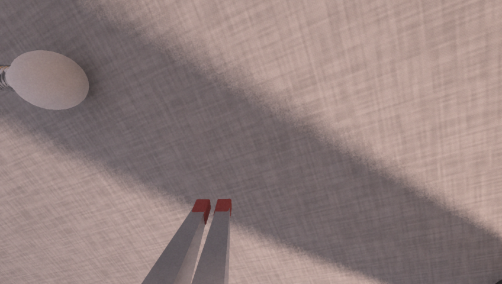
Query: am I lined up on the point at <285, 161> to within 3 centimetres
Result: no
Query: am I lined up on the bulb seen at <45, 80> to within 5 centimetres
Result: no
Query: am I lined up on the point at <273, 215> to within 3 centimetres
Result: no
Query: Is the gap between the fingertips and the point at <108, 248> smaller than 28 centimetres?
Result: yes
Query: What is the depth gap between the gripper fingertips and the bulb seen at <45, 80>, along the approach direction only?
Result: I'd say 1.9 centimetres.
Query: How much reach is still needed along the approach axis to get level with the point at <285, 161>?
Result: About 3.9 centimetres, forward only.
